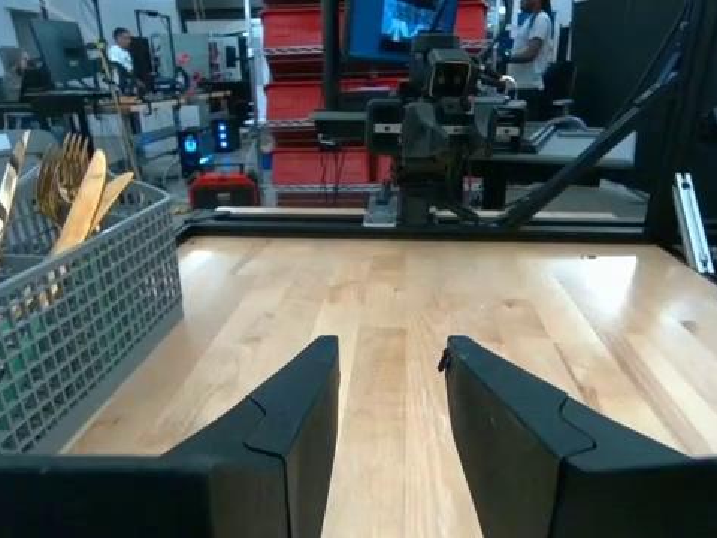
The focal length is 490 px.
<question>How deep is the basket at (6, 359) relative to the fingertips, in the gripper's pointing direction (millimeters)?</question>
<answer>151 mm</answer>
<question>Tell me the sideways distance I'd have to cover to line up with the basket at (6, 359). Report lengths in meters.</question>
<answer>0.215 m left</answer>
